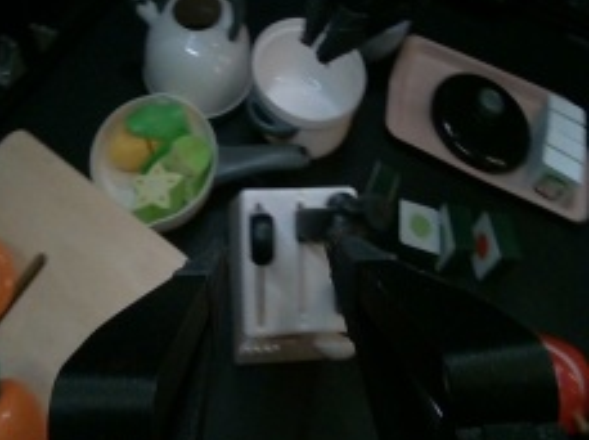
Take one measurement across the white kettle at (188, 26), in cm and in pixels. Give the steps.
Physical span: about 9.8 cm
Edges: (147, 31), (242, 21)
Span in the image = sqrt((242 - 147)^2 + (31 - 21)^2) = 96 px
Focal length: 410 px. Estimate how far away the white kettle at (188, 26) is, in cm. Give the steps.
Depth = focal length * physical span / span in the image = 410 * 9.8 / 96 = 41.9 cm
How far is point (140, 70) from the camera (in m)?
0.447
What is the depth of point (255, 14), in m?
0.511
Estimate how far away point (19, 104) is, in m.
0.410
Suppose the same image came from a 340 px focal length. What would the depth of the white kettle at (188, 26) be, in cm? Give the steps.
Depth = focal length * physical span / span in the image = 340 * 9.8 / 96 = 34.7 cm
